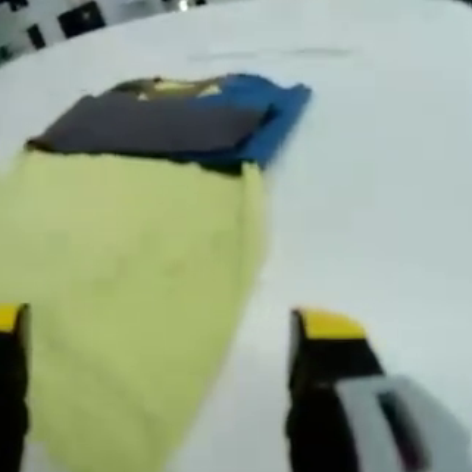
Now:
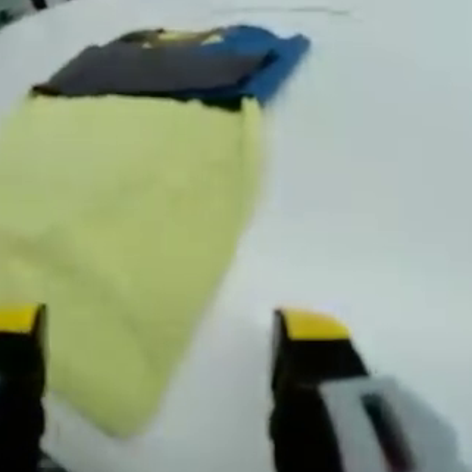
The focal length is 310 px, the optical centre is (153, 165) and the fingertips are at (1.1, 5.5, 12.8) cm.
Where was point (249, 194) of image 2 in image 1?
[250, 271]
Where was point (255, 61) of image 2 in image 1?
[254, 117]
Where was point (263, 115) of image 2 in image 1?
[265, 179]
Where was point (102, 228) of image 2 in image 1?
[98, 305]
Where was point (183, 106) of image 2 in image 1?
[181, 168]
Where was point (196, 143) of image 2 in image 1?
[195, 212]
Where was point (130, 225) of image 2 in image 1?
[127, 304]
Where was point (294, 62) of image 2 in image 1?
[296, 115]
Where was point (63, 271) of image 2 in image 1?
[59, 345]
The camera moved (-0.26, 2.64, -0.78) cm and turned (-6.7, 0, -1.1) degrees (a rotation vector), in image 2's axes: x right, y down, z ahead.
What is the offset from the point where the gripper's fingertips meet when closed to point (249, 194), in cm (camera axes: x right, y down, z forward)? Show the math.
Match in image 1: (250, 271)
Lens distortion: too large to triangulate
Depth ≈ 18.7 cm
Right of the camera ≈ 6.0 cm
Down from the camera ≈ 1.8 cm
From the fingertips = (right, down, depth) − fingertips = (6.0, 1.8, 18.7) − (1.1, 5.5, 12.8) = (4.9, -3.7, 5.9) cm
Between the fingers? no
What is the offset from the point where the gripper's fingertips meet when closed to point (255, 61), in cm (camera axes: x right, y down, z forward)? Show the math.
Match in image 1: (254, 117)
Lens distortion: too large to triangulate
Depth ≈ 28.9 cm
Right of the camera ≈ 10.3 cm
Down from the camera ≈ -10.6 cm
From the fingertips = (right, down, depth) − fingertips = (10.3, -10.6, 28.9) − (1.1, 5.5, 12.8) = (9.2, -16.1, 16.1) cm
Between the fingers? no
